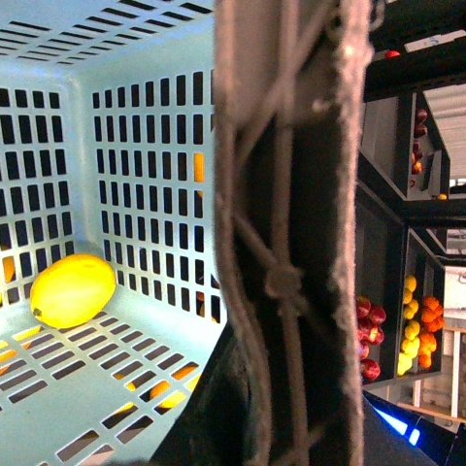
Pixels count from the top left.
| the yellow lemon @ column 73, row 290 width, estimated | 7.1 cm |
